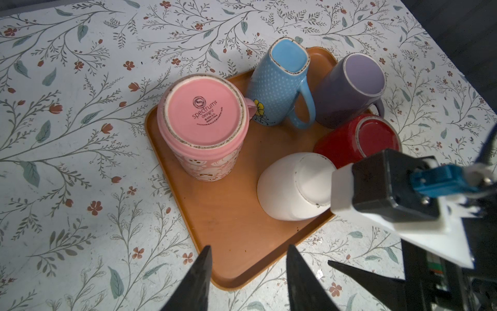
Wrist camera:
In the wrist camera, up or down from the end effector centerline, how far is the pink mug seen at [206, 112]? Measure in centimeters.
5 cm up
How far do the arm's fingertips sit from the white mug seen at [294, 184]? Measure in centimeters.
roughly 11 cm
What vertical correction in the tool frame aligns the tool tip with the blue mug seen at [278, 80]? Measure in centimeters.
7 cm up
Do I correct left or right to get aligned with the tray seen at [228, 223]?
left
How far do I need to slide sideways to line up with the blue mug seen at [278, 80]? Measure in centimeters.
4 cm right
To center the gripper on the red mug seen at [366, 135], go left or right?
right
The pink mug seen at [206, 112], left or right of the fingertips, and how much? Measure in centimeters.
4 cm left
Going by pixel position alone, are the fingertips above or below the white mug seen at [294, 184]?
below
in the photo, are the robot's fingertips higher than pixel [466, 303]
yes
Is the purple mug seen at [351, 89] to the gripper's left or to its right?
right
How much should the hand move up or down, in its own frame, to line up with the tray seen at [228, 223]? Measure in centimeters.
10 cm down
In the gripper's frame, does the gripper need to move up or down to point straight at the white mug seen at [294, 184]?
down
